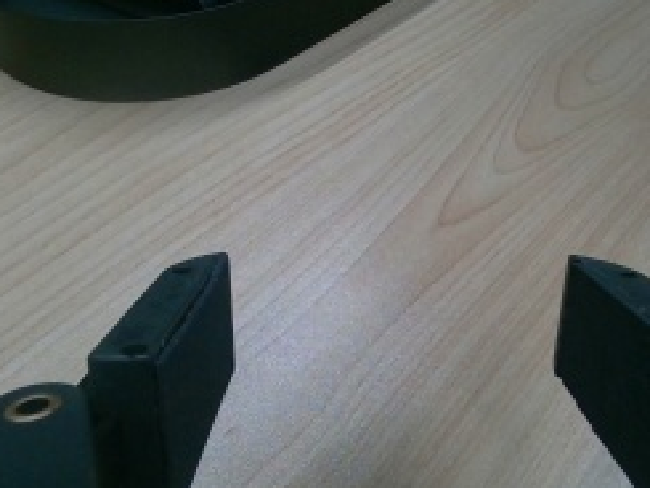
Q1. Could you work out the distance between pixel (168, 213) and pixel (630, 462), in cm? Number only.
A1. 13.8

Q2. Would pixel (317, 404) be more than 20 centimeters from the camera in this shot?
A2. no

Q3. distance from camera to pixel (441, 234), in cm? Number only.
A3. 16.9

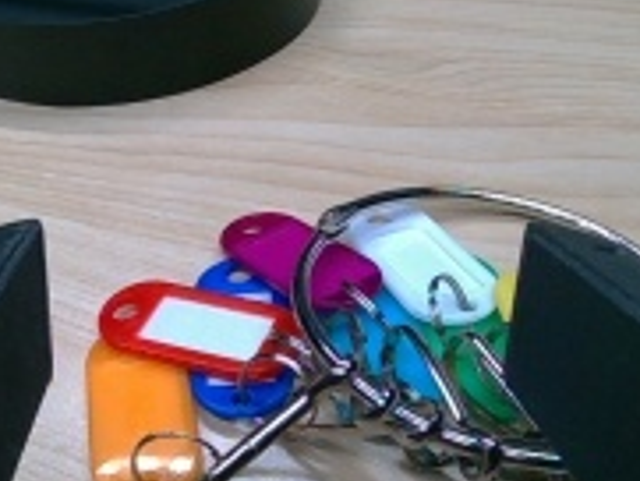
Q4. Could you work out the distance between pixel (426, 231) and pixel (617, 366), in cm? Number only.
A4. 10.4

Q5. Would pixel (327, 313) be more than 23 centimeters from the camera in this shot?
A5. no

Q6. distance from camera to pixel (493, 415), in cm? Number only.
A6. 14.2

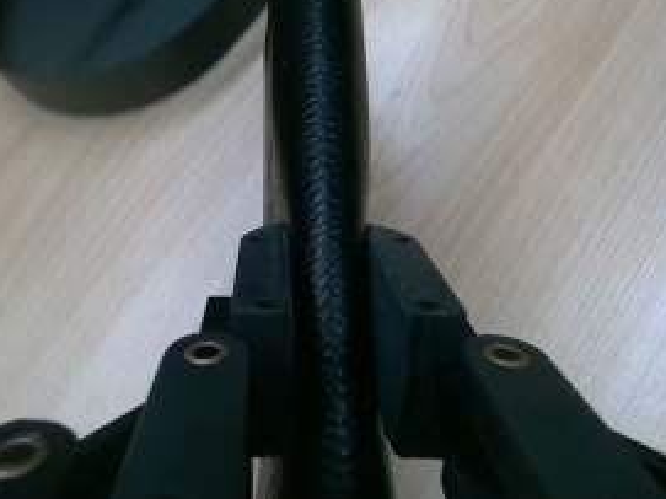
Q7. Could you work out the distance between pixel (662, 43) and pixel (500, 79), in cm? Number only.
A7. 6.1

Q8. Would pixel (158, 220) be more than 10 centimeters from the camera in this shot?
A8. yes

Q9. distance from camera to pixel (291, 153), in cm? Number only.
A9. 11.9

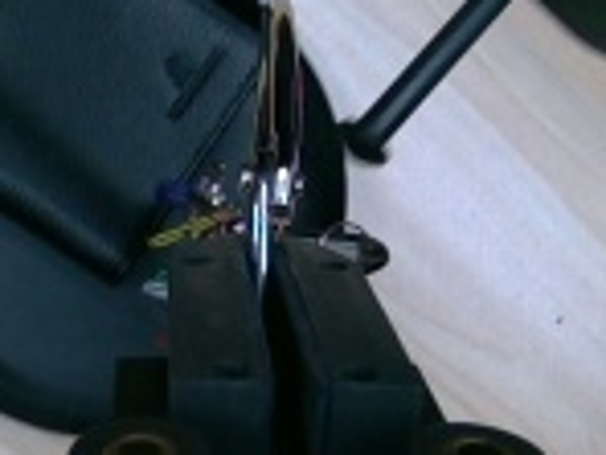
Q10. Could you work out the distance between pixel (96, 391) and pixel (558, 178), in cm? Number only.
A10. 18.2

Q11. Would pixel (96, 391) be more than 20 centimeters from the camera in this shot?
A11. yes

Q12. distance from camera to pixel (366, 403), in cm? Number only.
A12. 7.9

